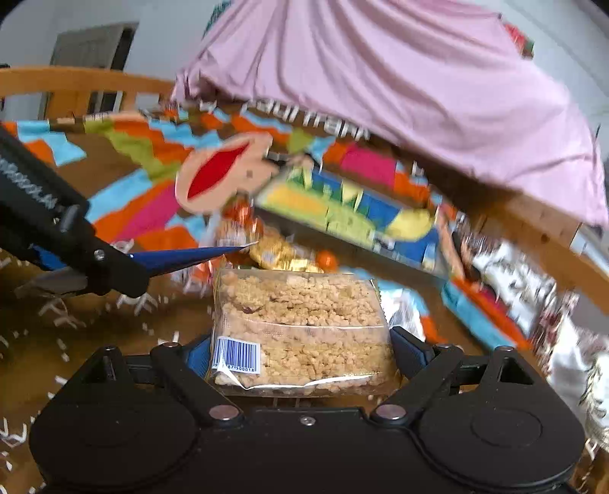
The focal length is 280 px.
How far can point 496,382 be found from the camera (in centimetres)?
5.8

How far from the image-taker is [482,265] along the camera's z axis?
1.625ft

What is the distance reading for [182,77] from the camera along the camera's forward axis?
765 millimetres

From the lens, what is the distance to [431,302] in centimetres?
37.7

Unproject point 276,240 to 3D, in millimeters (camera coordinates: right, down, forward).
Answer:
(-36, -25, 326)

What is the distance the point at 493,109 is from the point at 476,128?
8.9cm

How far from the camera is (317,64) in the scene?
0.78 meters

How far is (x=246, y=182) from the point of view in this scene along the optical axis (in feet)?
1.70

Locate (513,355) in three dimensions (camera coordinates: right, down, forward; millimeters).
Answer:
(67, 31, 72)

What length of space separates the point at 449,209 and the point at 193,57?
988mm

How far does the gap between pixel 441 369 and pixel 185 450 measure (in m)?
0.07

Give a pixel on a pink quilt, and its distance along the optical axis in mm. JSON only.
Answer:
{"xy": [381, 76], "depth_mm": 709}

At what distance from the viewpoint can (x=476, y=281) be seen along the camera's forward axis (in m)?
0.43

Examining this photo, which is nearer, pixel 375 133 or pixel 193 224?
pixel 193 224

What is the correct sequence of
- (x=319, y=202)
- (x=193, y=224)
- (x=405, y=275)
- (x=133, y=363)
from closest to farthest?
1. (x=133, y=363)
2. (x=193, y=224)
3. (x=405, y=275)
4. (x=319, y=202)

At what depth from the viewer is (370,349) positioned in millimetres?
121

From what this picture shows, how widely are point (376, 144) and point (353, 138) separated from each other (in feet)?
0.24

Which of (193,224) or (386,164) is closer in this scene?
(193,224)
